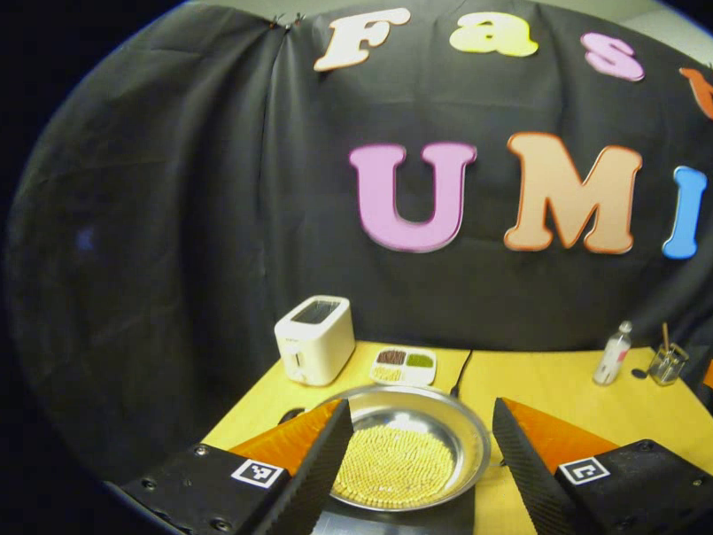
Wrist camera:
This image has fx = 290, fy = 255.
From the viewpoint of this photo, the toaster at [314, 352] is 57 centimetres away.
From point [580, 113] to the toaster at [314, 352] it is 85 centimetres.
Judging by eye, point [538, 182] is 50 centimetres from the camera.
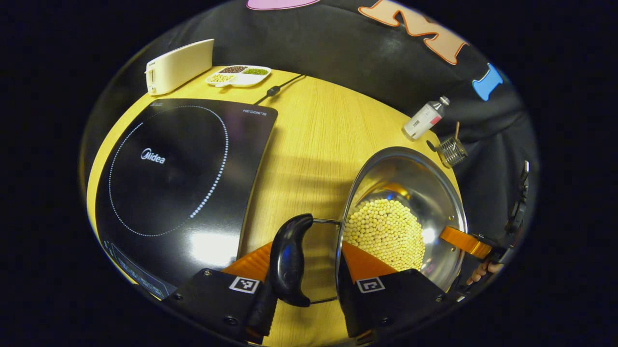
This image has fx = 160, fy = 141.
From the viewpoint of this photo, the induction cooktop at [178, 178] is 11 centimetres away.
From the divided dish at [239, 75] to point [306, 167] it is 31 centimetres.
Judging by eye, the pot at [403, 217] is 20 centimetres from the camera.
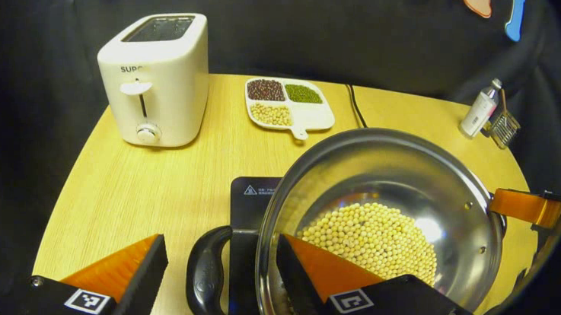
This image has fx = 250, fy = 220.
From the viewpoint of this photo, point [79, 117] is 51 centimetres away.
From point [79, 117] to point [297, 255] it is 72 centimetres.
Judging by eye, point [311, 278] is 10 centimetres from the camera.
